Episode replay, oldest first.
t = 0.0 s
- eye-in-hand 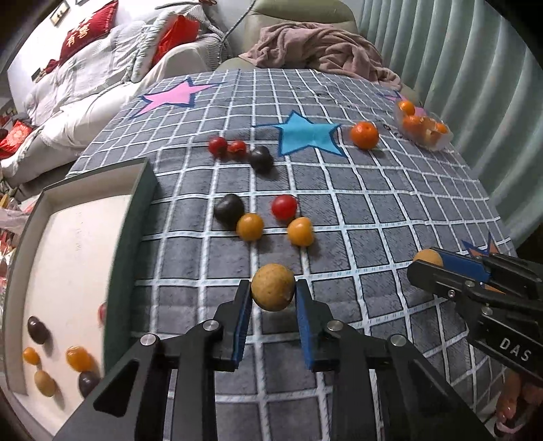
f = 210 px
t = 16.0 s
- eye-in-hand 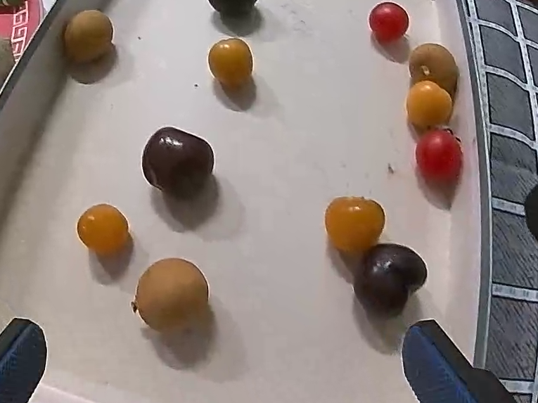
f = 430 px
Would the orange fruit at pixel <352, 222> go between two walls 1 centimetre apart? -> no
